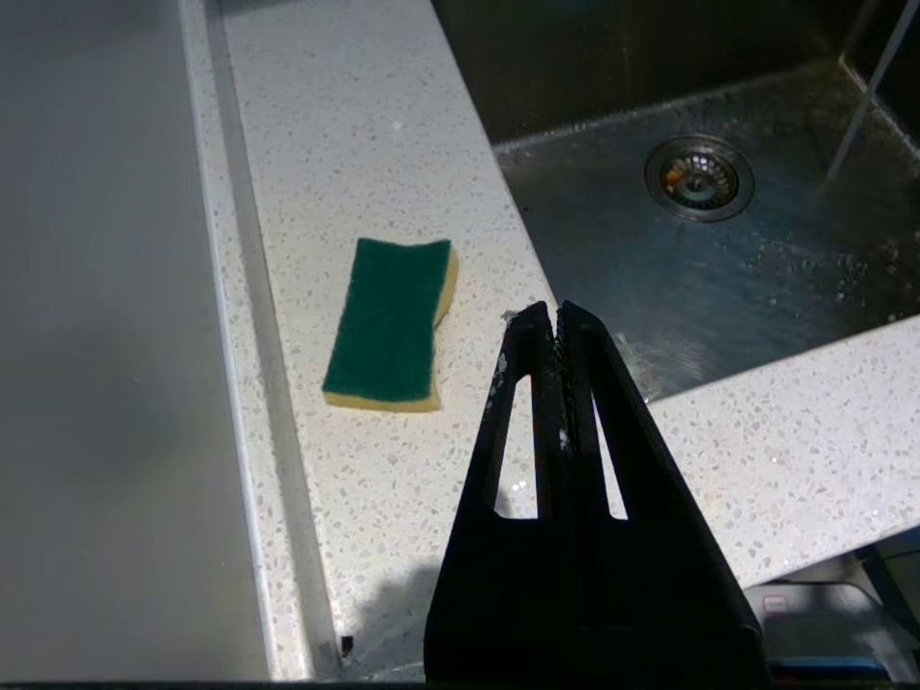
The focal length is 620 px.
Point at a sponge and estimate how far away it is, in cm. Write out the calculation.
Location: (390, 327)
Edge pixels: (341, 316), (436, 328)
Size in the image = √((436 - 341)² + (328 - 316)²) = 96 px
Physical size ≈ 5.9 cm
Distance from the camera = focal length · physical size / size in the image = 620 · 5.9 / 96 = 38.1 cm
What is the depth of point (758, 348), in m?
0.58
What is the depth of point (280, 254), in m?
0.41
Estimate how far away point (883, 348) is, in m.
0.34
